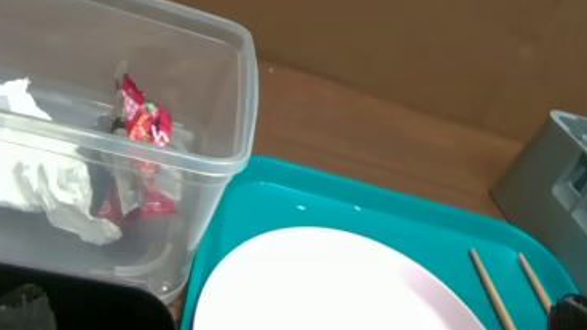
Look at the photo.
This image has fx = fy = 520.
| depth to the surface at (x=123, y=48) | 37.5 centimeters |
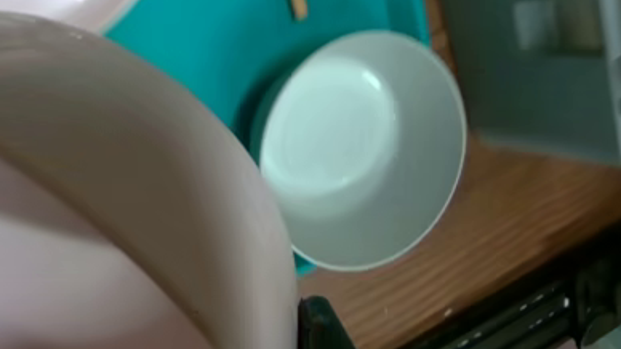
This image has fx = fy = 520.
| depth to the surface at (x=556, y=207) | 39.4 centimeters |
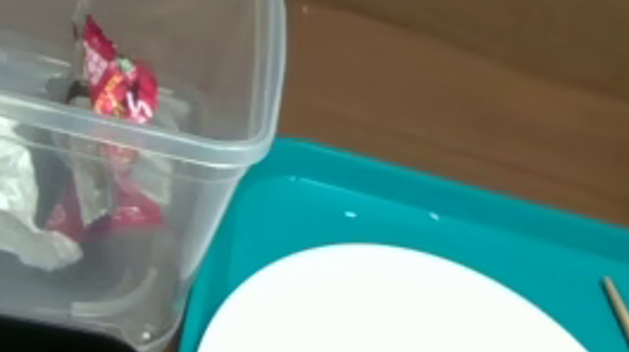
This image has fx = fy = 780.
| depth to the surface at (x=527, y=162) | 51.2 centimeters |
